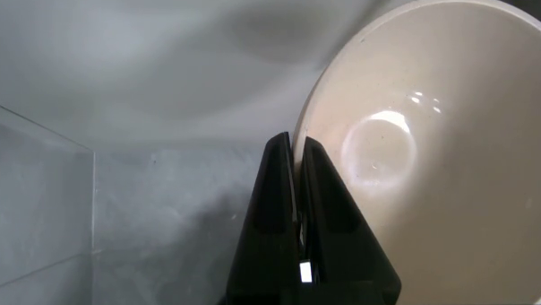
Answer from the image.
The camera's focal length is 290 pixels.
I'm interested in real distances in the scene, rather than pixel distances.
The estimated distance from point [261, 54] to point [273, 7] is 0.067 m.
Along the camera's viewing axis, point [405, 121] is 0.177 m out.
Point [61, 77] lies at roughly 0.278 m from the camera.
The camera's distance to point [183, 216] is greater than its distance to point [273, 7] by 0.521 m.
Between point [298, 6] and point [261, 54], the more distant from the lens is point [261, 54].
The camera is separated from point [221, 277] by 0.726 m.
